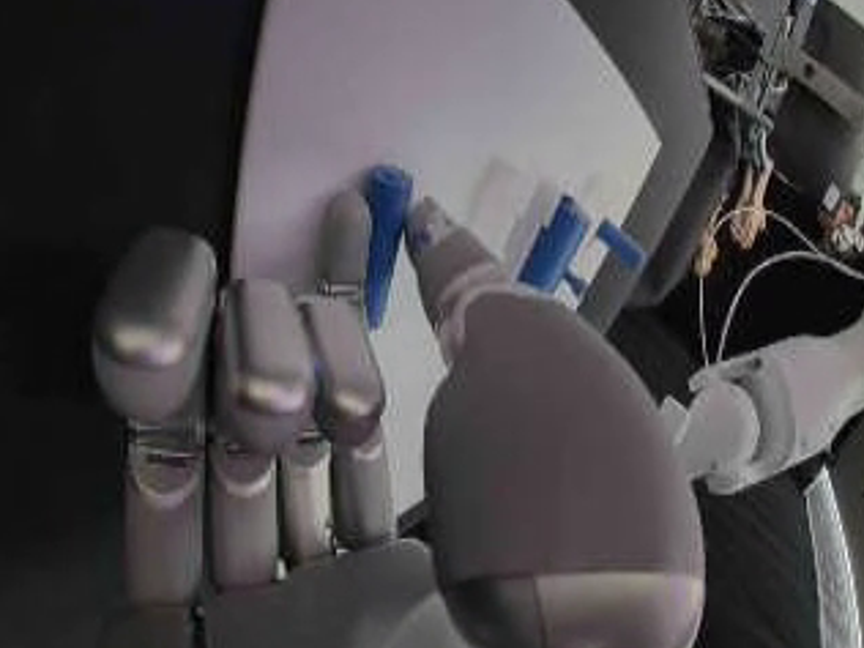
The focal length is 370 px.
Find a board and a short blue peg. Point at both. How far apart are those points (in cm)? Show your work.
Board: at (378, 6), depth: about 8.7 cm
Short blue peg: at (381, 244), depth: about 13.0 cm
Gap in the image plane: about 4.7 cm
Depth gap = 13.0 - 8.7 = 4.3 cm
Total distance = sqrt(gap in the image plane^2 + depth gap^2) = sqrt(4.7^2 + 4.3^2) = 6.4 cm
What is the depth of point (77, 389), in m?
0.096
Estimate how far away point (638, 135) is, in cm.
23.3
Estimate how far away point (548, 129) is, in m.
0.161
